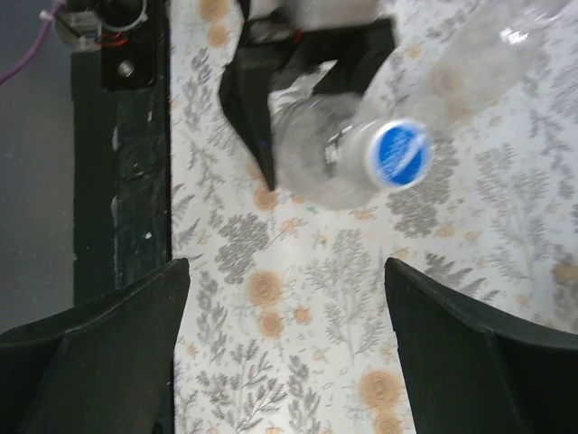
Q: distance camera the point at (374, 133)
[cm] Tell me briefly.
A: About 14.0 centimetres from the camera.
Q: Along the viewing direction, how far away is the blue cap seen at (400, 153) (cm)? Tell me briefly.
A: About 14.0 centimetres.
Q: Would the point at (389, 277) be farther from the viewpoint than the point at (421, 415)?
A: Yes
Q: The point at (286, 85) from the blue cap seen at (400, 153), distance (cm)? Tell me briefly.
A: About 16.0 centimetres, straight-line.
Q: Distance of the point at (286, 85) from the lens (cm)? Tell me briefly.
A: It's 27.3 centimetres away.
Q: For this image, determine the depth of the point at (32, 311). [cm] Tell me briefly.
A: Looks like 43.2 centimetres.
